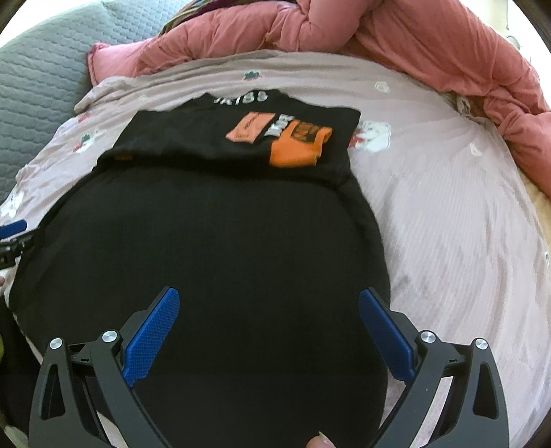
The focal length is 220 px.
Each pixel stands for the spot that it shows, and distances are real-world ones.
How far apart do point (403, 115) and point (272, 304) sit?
1.203 feet

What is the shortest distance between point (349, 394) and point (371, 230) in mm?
120

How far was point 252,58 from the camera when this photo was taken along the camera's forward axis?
46.2 centimetres

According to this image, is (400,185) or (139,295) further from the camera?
(400,185)

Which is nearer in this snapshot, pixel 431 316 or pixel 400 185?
pixel 431 316

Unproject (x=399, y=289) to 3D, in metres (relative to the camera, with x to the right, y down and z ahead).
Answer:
(0.088, 0.045, 0.134)

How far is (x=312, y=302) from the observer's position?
0.13m

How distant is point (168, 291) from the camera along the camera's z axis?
102 millimetres

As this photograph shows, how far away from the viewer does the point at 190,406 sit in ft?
0.30

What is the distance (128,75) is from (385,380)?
953 millimetres

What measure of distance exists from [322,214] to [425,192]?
127 mm

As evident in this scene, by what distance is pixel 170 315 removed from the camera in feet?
0.32

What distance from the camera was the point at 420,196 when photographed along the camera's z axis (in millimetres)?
193

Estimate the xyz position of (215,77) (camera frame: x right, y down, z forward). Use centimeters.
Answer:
(-14.3, -35.5, 43.6)

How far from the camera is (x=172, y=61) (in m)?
0.46

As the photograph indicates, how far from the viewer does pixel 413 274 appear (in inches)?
5.55

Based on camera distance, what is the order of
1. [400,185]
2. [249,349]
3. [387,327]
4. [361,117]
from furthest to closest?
[361,117], [400,185], [249,349], [387,327]

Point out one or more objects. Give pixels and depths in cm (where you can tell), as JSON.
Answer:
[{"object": "black garment", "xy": [206, 250], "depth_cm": 16.0}, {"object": "bunched salmon-pink duvet", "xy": [416, 37]}, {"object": "pale pink bedsheet", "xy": [452, 236], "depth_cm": 16.0}]
